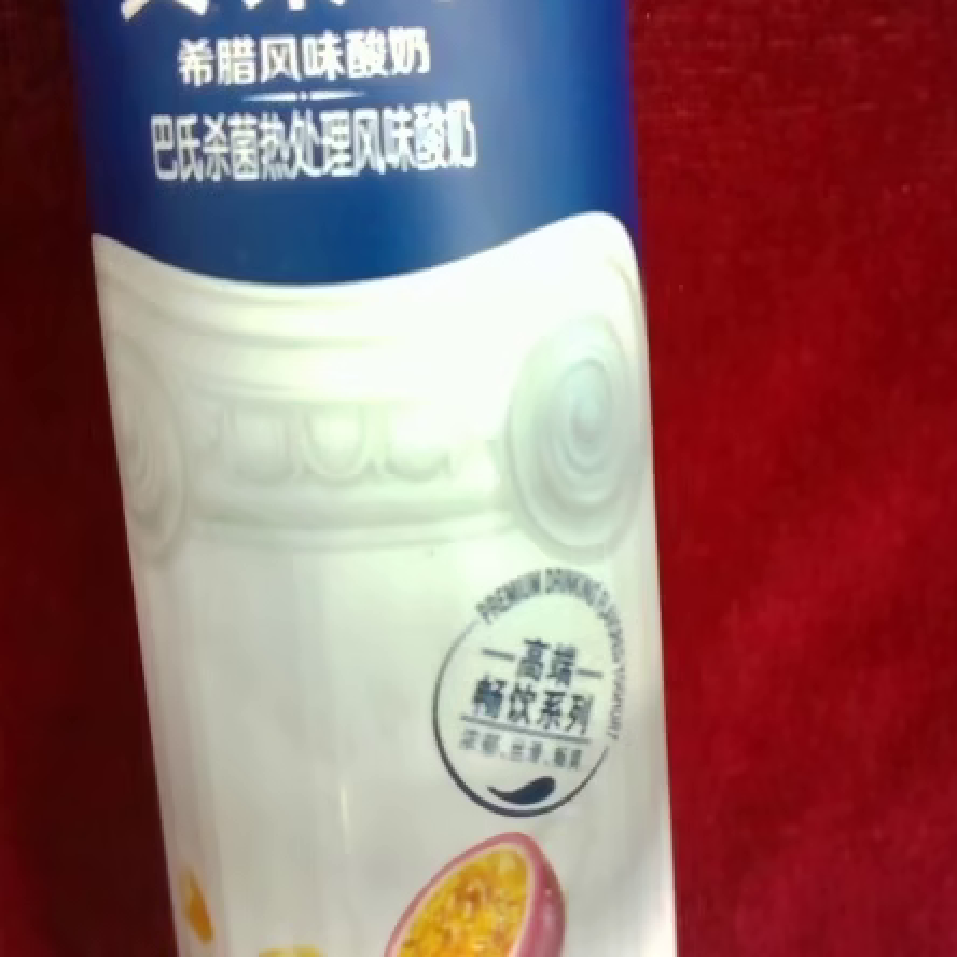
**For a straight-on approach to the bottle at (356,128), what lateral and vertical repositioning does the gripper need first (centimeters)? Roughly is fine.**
Left 1 cm / up 6 cm.

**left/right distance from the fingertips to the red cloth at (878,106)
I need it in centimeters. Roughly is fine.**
Right 5 cm.

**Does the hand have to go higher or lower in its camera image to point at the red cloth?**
Up.

